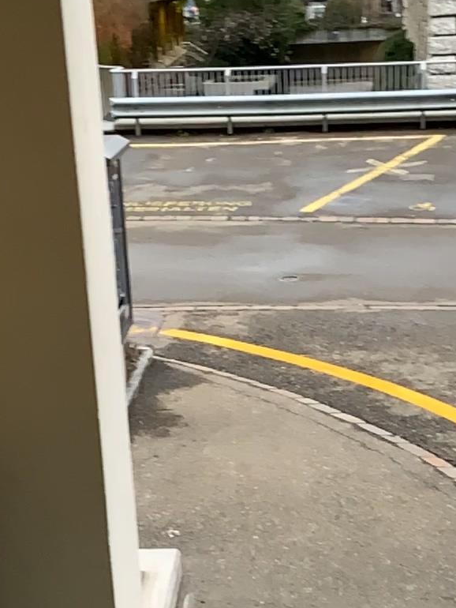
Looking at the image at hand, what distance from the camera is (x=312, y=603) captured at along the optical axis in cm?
469

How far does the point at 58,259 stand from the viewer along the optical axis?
344cm

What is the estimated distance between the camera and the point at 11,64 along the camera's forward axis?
3.31 m

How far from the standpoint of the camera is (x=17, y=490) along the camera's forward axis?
360cm

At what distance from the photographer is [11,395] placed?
11.6ft

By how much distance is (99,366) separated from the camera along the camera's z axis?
3.52m
